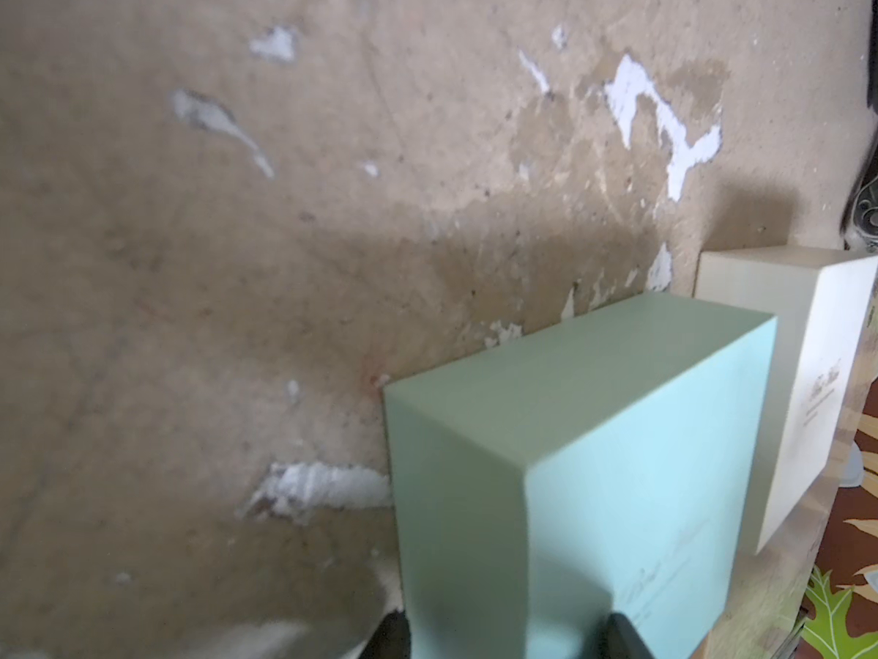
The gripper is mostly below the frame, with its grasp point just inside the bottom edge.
1. left or right to line up w/ the white box seen at x=800, y=284?
Right, that's it.
2. vertical gripper-frame offset to the white box seen at x=800, y=284? Roughly is fine.
Roughly 4 centimeters up.
3. Would a 18 centimeters advance of the TCP along its approach vector fall short of the white box seen at x=800, y=284? True or false?
False
